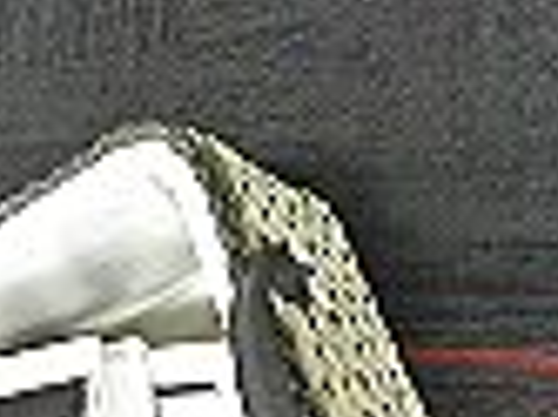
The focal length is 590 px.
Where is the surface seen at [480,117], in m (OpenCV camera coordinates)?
(0.128, -0.057, 0.368)

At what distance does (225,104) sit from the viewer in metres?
0.444

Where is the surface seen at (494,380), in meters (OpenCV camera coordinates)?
(0.128, 0.102, 0.334)

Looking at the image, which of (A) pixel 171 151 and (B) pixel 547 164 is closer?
(A) pixel 171 151

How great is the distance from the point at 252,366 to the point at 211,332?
23.3 centimetres

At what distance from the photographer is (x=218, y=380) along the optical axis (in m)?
0.247

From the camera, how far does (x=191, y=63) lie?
18.22 inches

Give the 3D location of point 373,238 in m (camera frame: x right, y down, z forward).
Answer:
(0.062, 0.020, 0.381)

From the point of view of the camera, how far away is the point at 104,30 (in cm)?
50.3

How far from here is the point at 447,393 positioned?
343 mm

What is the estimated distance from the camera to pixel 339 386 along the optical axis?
0.832ft

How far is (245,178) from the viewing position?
0.284m

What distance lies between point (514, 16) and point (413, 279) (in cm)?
17.8

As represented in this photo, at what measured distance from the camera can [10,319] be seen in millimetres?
345

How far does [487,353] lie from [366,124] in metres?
0.168

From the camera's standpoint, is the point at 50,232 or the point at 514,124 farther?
the point at 514,124

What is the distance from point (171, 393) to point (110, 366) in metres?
0.031

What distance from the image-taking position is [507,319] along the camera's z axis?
0.338 m

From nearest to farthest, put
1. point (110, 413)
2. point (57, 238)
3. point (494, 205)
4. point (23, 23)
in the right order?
point (110, 413)
point (57, 238)
point (494, 205)
point (23, 23)

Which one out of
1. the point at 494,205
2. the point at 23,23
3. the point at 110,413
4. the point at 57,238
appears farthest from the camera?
the point at 23,23

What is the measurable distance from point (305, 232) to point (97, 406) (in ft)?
0.463

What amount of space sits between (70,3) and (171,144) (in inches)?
13.15

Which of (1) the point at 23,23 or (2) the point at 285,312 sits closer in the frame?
(2) the point at 285,312
